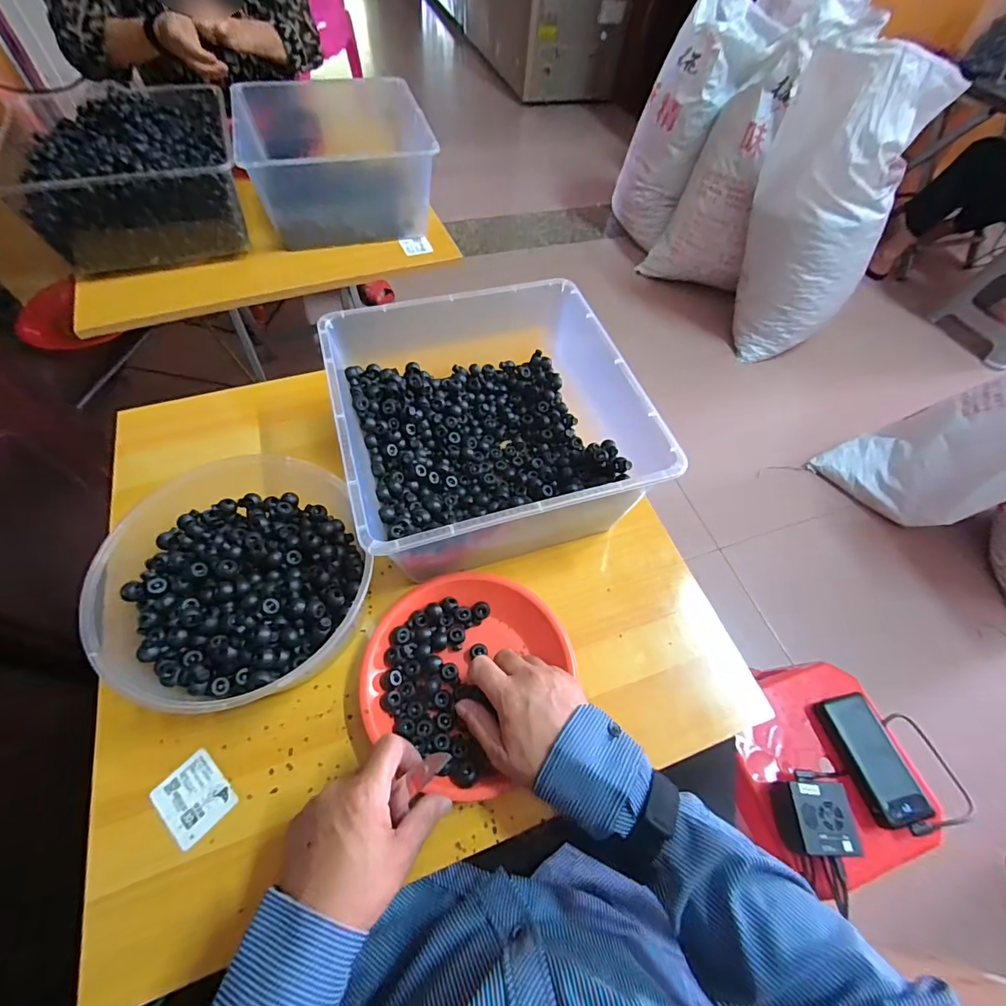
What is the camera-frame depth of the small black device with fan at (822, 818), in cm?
59.6
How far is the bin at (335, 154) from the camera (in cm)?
80.5
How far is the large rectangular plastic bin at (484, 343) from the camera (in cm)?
52.6
